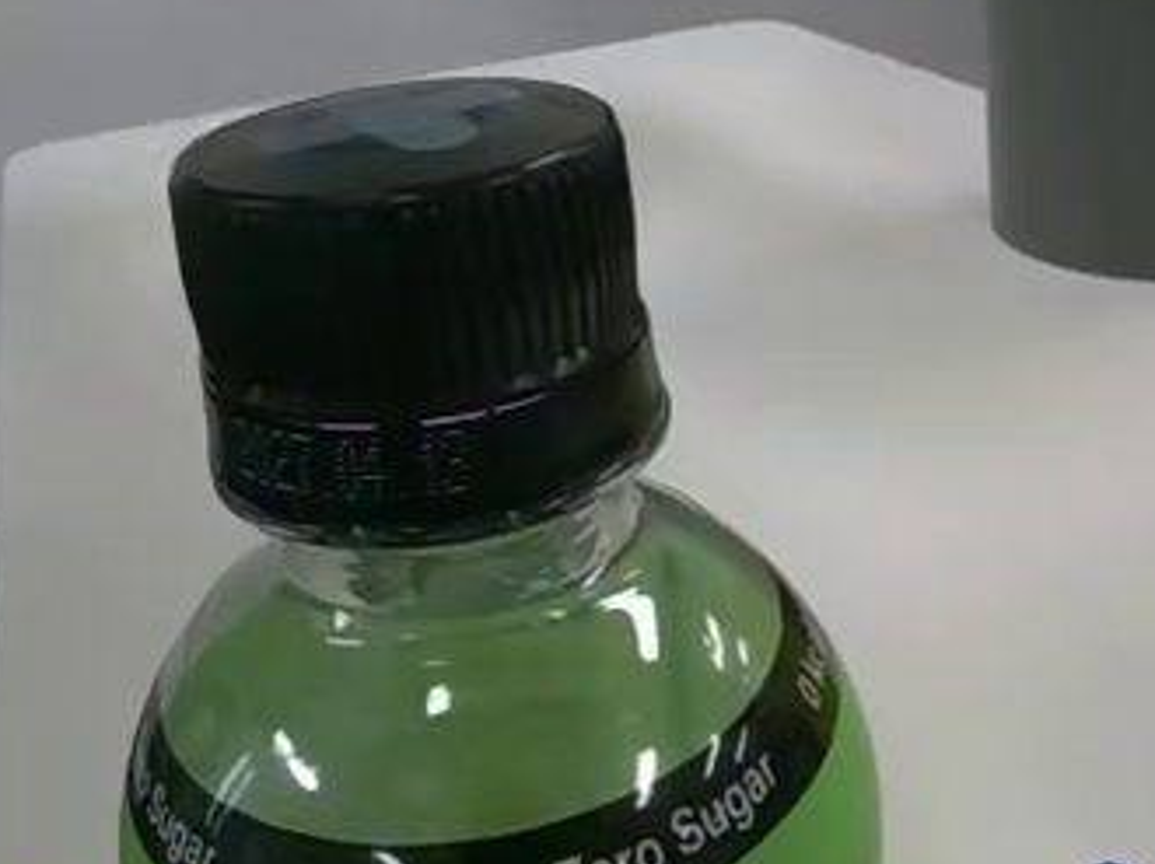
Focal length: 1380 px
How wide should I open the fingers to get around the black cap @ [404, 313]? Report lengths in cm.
2.8 cm
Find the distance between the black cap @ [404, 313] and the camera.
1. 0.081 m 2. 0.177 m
1.
